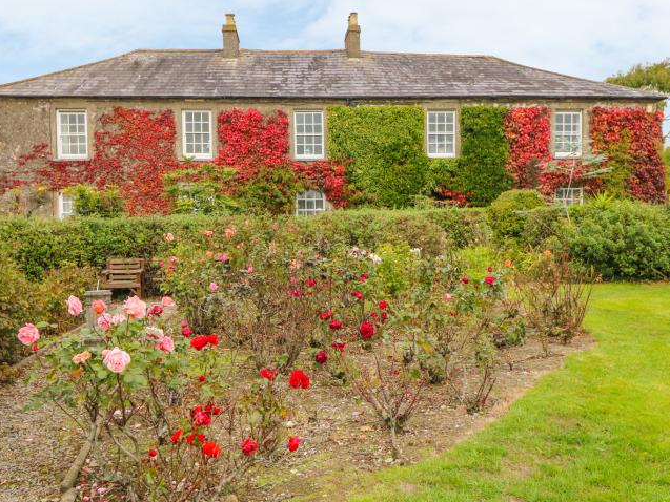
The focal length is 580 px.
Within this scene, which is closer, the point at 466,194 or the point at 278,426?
the point at 278,426

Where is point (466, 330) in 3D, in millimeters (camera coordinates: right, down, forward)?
(1606, 970, 7013)

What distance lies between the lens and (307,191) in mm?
20140

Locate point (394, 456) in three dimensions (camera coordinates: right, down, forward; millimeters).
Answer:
(413, 1415, 3955)

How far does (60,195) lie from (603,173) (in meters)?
18.7

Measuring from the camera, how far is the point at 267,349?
587 cm

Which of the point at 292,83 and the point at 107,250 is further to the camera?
the point at 292,83

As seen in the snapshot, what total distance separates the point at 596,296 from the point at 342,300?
20.8 feet

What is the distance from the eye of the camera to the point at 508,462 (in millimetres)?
3891

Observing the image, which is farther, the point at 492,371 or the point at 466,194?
the point at 466,194

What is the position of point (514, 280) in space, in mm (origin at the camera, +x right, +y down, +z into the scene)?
(2361, 393, 7530)

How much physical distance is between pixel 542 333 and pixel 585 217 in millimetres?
7580

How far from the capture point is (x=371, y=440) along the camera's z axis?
4.30 metres

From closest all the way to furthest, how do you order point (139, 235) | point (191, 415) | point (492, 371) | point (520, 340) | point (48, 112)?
point (191, 415), point (492, 371), point (520, 340), point (139, 235), point (48, 112)

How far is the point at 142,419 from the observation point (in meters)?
4.70

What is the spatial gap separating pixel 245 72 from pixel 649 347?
17.1 meters

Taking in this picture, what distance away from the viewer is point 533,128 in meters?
19.9

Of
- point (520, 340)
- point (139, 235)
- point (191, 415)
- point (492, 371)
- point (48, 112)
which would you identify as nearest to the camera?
point (191, 415)

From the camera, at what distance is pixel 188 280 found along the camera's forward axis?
289 inches

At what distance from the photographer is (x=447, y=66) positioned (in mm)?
21486

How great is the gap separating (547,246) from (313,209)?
9.23 meters

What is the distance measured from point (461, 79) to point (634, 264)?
10.4 m

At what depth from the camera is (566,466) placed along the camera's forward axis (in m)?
3.83
